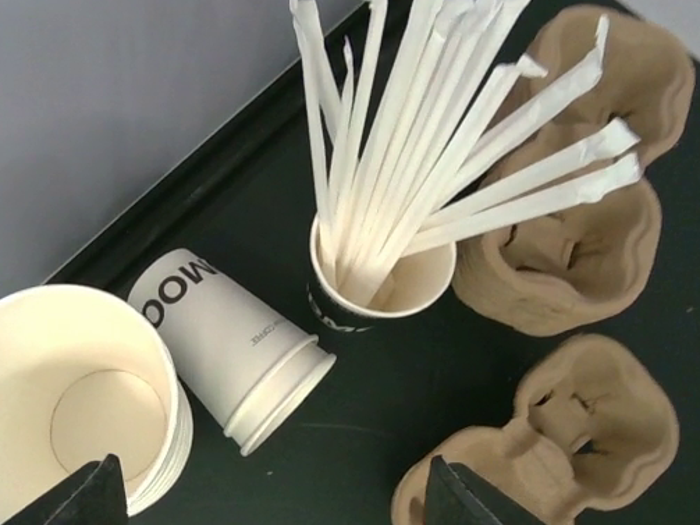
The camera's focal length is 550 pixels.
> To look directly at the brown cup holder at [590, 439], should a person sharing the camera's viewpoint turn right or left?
right
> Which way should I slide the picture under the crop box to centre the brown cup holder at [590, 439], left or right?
left
